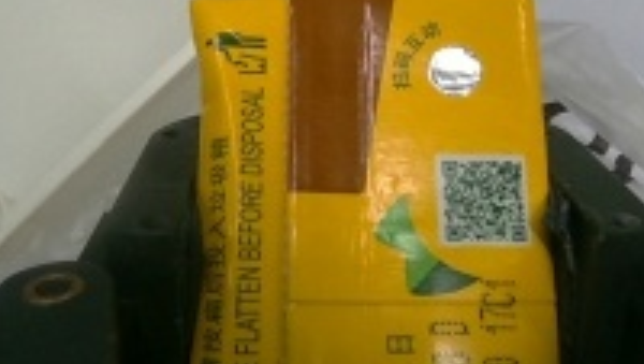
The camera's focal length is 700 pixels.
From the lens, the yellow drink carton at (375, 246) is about 8 cm away.
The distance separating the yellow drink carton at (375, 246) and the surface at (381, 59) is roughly 2 cm.
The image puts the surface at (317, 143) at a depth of 9 cm.
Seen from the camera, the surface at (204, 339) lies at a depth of 8 cm.
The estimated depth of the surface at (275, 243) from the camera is 8 cm.
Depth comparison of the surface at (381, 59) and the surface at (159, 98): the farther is the surface at (159, 98).
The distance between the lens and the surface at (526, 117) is 9 cm.
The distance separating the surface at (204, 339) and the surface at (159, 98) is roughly 12 cm.
